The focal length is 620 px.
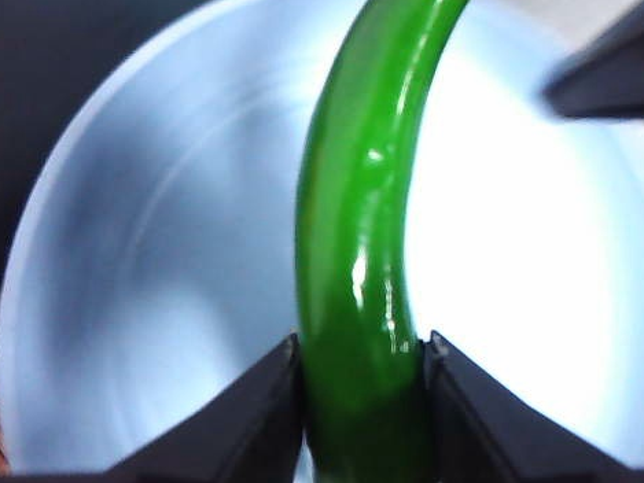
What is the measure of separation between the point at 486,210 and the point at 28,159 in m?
0.182

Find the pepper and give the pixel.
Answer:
(363, 240)

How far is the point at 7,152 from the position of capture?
23.8 cm

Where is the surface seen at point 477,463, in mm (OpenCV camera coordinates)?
(21, 30, 83)

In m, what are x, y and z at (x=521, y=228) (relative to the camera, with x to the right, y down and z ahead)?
(0.087, -0.006, 0.268)

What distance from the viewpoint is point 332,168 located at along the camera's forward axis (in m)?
0.113

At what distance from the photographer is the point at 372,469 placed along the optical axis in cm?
10.7

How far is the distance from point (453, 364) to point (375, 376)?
14 mm

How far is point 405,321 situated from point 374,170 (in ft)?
0.091

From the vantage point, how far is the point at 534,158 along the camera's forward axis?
0.280 metres

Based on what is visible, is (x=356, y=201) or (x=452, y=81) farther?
(x=452, y=81)

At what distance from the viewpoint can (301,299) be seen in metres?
0.114

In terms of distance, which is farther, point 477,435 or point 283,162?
point 283,162

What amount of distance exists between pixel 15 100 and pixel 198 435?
198 mm

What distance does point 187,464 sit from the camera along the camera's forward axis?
82 mm

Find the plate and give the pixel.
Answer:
(165, 240)

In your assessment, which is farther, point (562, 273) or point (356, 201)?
point (562, 273)

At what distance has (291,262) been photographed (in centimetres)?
23.9

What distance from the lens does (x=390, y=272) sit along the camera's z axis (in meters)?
0.110
